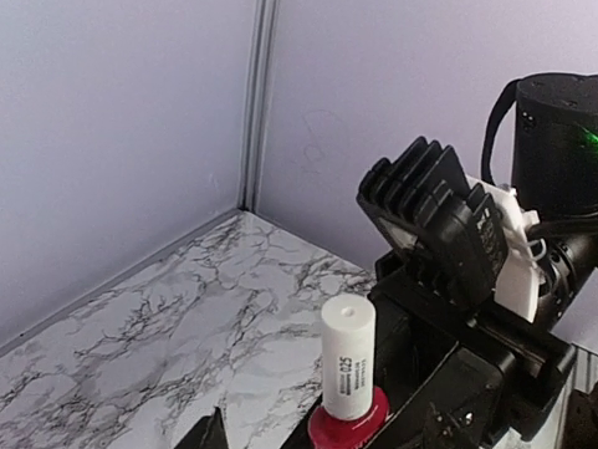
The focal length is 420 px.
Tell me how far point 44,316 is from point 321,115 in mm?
593

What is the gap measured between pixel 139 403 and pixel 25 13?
49.8 centimetres

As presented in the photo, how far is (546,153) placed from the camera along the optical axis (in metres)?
0.161

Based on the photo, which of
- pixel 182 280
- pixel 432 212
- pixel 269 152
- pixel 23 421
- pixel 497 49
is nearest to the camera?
pixel 432 212

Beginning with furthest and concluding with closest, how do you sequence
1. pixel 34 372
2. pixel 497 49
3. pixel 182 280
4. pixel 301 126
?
pixel 301 126 > pixel 182 280 > pixel 497 49 > pixel 34 372

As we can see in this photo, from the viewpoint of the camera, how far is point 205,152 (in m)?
0.768

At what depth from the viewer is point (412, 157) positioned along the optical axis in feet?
0.359

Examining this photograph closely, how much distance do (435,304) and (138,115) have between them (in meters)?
0.568

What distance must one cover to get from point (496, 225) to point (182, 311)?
57.7cm

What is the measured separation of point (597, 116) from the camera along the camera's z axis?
0.141m

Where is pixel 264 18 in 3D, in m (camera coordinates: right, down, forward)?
(-0.068, -0.381, 0.713)

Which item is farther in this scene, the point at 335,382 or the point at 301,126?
the point at 301,126

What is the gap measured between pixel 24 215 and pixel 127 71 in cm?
25.2

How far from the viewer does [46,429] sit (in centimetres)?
41.4

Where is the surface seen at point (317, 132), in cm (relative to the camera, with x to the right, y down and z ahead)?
(3.4, -17.2, 77.4)

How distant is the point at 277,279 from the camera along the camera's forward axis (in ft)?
2.339

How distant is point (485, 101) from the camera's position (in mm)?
576

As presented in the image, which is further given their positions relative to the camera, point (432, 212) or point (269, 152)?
point (269, 152)

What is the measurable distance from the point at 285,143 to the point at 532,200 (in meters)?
0.682

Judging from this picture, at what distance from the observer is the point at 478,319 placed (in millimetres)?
154

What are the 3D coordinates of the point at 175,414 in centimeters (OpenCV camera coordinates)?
(-15.5, 23.6, 47.3)

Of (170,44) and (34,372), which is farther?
(170,44)

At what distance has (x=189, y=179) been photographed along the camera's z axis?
2.489ft
